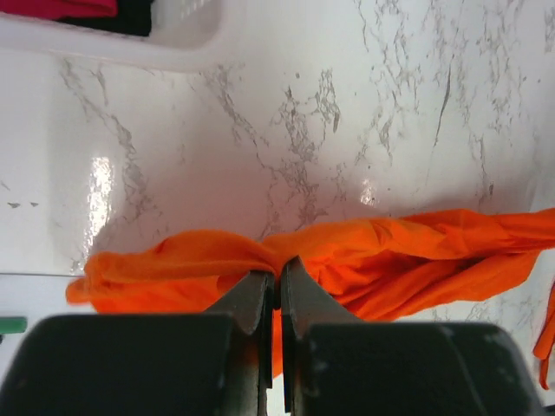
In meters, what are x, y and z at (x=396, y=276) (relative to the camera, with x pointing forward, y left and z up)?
(0.322, -0.108, -0.063)

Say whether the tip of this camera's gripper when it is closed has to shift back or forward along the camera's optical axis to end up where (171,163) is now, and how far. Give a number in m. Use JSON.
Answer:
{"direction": "forward", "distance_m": 0.156}

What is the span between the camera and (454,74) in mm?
388

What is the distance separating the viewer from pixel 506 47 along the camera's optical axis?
405 mm

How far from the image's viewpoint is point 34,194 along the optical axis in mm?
274

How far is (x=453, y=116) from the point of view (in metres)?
0.401

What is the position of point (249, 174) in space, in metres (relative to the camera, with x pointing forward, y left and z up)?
(0.332, 0.032, 0.034)

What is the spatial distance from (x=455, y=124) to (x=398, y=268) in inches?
7.98

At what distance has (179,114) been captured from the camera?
0.979 feet

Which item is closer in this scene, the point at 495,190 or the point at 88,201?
the point at 88,201

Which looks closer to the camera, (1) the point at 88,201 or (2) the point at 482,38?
(1) the point at 88,201

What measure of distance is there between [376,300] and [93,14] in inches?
12.58

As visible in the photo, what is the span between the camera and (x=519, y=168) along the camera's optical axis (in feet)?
1.501

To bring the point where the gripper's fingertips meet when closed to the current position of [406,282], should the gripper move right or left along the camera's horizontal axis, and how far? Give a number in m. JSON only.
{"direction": "right", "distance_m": 0.119}

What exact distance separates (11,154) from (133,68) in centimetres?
11.7

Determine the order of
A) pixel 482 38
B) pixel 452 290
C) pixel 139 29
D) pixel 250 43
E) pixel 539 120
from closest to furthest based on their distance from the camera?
pixel 139 29 → pixel 250 43 → pixel 452 290 → pixel 482 38 → pixel 539 120

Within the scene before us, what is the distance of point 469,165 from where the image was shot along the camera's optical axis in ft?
1.397

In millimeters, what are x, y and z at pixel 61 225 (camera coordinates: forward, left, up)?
(285, 188, -14)

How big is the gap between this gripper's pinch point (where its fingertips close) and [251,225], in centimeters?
19.8

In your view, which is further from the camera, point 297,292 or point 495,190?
point 495,190

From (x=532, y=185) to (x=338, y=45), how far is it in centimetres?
35.1

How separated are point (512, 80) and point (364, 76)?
0.214 m

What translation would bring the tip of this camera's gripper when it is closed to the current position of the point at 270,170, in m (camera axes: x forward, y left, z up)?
(0.189, 0.011, 0.057)

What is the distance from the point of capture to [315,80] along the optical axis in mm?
333

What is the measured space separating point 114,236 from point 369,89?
0.949ft

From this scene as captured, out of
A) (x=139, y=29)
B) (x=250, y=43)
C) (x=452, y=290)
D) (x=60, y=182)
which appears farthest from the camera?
(x=452, y=290)

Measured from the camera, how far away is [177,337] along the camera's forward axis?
33 mm
